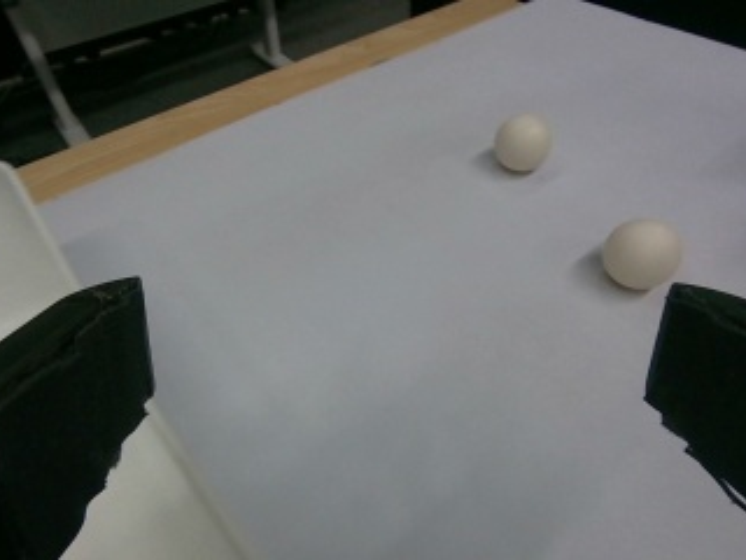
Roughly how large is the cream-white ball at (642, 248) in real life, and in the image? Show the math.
True span ≈ 3.7 cm
Endpoints: (642, 220), (642, 288)
Apparent span = 288 − 220 = 68 px
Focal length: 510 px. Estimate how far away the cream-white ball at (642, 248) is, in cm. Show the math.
Distance = focal length × true span ÷ apparent span = 510 × 3.7 ÷ 68 = 27.8 cm
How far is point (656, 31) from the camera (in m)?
0.533
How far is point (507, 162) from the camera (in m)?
0.362
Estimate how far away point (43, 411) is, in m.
0.061
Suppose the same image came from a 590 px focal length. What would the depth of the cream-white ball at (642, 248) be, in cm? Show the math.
Distance = focal length × true span ÷ apparent span = 590 × 3.7 ÷ 68 = 32.1 cm
